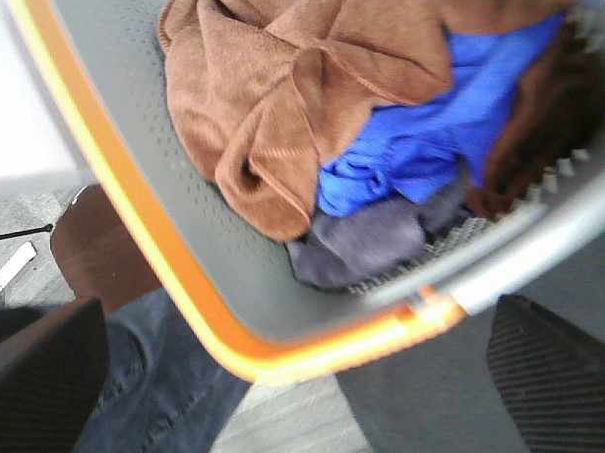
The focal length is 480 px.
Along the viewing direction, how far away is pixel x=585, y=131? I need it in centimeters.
26.8
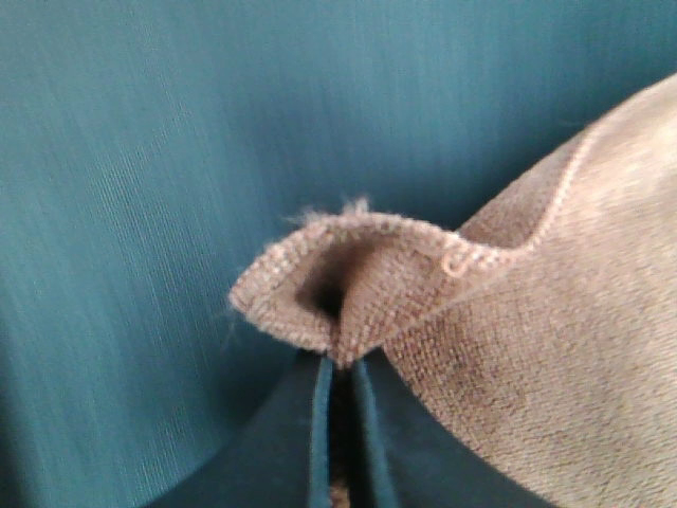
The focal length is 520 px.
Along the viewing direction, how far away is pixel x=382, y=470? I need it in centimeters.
6.7
